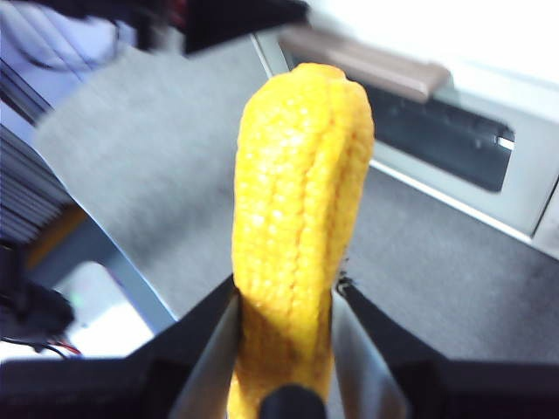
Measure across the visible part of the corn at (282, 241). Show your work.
True size: about 3.2 cm
Edge pixels: (232, 237), (346, 247)
Apparent size = sqrt((346 - 232)^2 + (247 - 237)^2) = 114 px
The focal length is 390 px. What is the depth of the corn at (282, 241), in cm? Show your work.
Distance = focal length * true size / apparent size = 390 * 3.2 / 114 = 10.9 cm
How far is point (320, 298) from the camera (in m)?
0.109
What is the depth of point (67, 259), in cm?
163.9
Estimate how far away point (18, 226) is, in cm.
158.5
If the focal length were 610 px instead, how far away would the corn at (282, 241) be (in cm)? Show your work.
Distance = focal length * true size / apparent size = 610 * 3.2 / 114 = 17.1 cm
